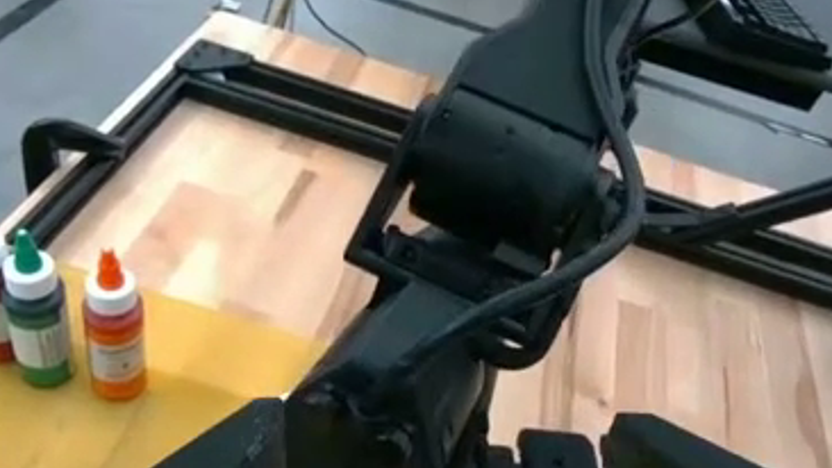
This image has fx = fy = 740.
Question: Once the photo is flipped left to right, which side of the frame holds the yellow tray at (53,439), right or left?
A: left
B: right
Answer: B

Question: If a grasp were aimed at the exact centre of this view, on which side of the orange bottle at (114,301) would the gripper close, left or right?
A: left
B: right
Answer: B

